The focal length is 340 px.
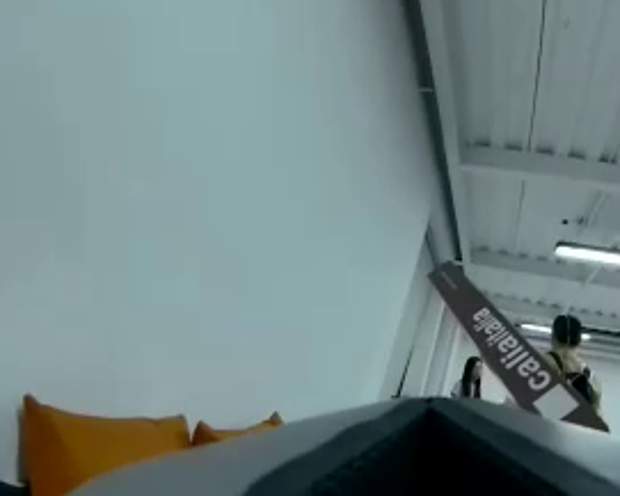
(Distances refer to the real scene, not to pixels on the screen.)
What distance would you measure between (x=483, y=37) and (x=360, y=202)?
1160 mm

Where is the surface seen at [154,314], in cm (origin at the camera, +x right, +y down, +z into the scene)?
(-31.5, 13.2, 70.3)

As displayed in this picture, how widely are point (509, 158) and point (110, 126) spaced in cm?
234.2

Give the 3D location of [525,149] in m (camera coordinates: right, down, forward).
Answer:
(1.488, -0.713, 2.031)

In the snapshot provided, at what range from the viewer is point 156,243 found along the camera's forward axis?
688 millimetres

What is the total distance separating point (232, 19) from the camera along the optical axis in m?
0.707

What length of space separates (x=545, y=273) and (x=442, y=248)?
4.310 ft

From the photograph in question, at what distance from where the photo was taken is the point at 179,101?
0.665m

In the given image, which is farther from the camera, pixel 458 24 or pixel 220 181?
pixel 458 24

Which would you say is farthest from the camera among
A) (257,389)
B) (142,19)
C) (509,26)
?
(509,26)

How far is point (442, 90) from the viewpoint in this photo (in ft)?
5.624

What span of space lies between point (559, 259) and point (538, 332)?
197.5cm

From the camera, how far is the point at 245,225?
0.895 meters

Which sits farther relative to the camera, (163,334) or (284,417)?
(284,417)

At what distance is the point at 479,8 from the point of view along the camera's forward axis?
1.340 metres

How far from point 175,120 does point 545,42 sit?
1.777 metres

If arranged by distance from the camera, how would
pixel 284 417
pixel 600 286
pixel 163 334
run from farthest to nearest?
pixel 600 286 → pixel 284 417 → pixel 163 334

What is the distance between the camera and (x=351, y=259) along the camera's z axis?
1.437m

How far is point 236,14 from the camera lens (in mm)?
713

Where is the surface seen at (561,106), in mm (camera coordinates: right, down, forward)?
(1467, -880, 1581)

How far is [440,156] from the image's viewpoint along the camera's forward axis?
245.6cm

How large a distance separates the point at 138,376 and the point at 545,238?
138.38 inches

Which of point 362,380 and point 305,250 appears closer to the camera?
point 305,250
